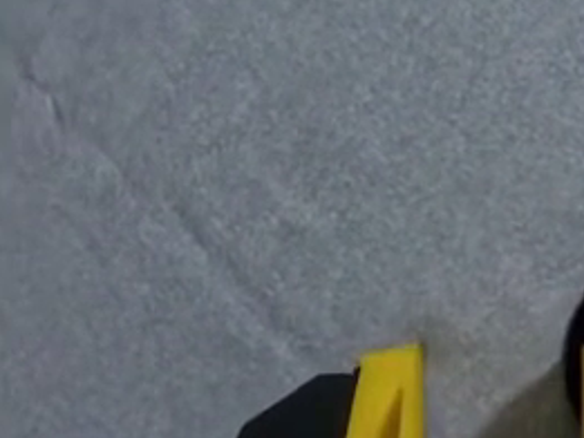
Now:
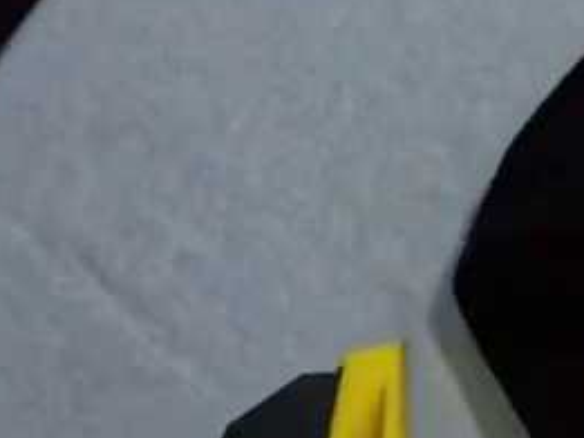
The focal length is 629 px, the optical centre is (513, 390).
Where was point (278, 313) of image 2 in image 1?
[387, 311]
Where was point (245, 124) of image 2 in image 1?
[373, 89]
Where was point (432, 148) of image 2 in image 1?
[578, 164]
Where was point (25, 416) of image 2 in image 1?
[101, 359]
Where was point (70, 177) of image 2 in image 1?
[165, 110]
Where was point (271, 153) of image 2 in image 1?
[400, 131]
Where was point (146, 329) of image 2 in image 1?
[242, 298]
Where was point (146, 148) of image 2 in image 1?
[256, 94]
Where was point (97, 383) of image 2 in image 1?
[183, 342]
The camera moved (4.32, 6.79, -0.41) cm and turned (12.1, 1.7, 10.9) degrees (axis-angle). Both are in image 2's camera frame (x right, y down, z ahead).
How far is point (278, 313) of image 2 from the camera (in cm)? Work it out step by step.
Match in image 1: (387, 311)
Lens distortion: too large to triangulate
Estimated depth ≈ 27.0 cm
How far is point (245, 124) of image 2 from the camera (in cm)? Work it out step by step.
Match in image 1: (373, 89)
Lens distortion: too large to triangulate
Estimated depth ≈ 27.3 cm
